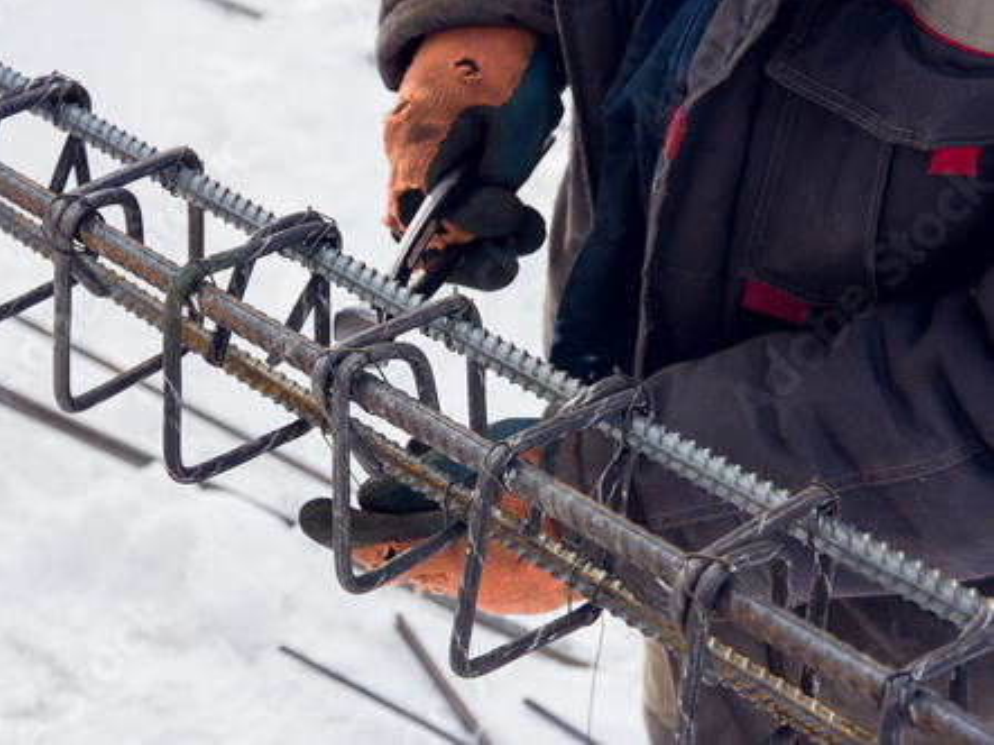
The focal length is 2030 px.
How far should the jaws open to grab the orange work glove at <443, 571> in metres? Number only. -> 0.12
The orange work glove at <443, 571> is how far from the camera in metres? Number only. -> 1.30
